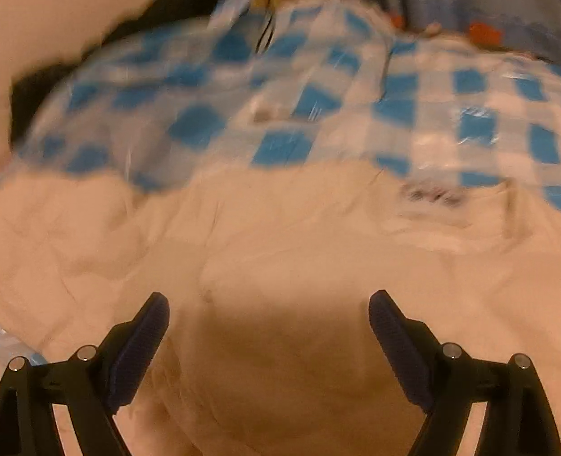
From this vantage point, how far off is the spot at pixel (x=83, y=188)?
8.3 inches
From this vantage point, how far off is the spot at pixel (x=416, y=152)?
10.4 inches
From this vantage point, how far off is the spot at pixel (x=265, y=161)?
11.2 inches
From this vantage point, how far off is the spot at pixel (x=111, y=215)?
8.0 inches
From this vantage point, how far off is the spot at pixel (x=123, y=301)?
7.1 inches
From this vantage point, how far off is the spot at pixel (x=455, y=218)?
7.3 inches
